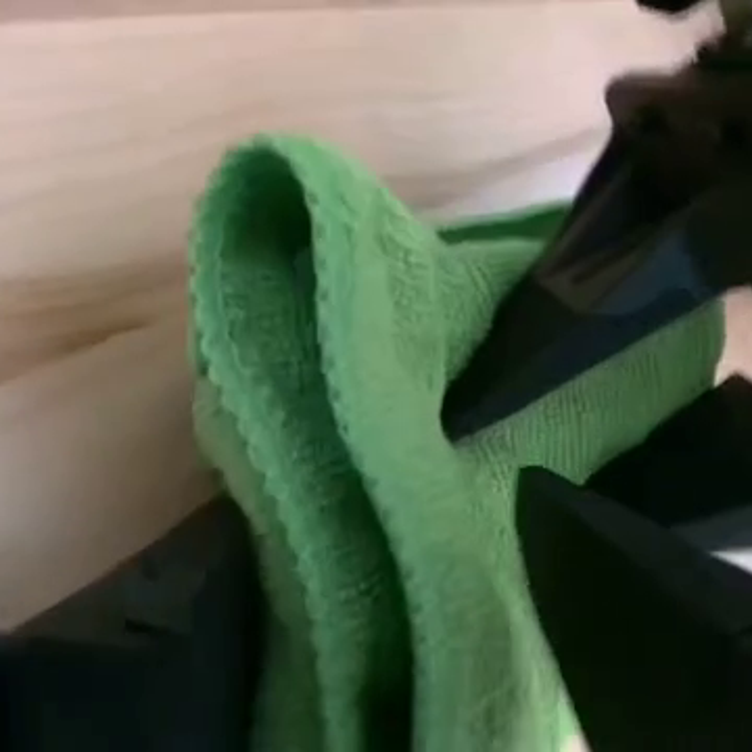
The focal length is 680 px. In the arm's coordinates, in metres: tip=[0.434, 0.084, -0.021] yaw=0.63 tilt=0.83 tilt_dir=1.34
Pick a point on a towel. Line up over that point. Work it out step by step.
Towel: at (329, 521)
Where the gripper would land: (395, 496)
Offset right in the picture ≈ -0.021 m
Offset up in the picture ≈ -0.002 m
Picture right, in the arm's axes = (cos(yaw), sin(yaw)) = (cos(0.63), sin(0.63)) = (0.808, 0.589)
Picture up, in the arm's axes = (-sin(yaw), cos(yaw)) = (-0.589, 0.808)
Move = offset right × picture right + offset up × picture up = -0.021 × (0.808, 0.589) + (-0.002) × (-0.589, 0.808) = (-0.016, -0.014) m
Goal = tip + move = (0.434, 0.084) + (-0.016, -0.014) = (0.418, 0.070) m
Length of the move = √((-0.016)² + (-0.014)²) = 0.021 m
Lined up to begin with (within 0.02 m)? 0.021 ≥ 0.02, so no
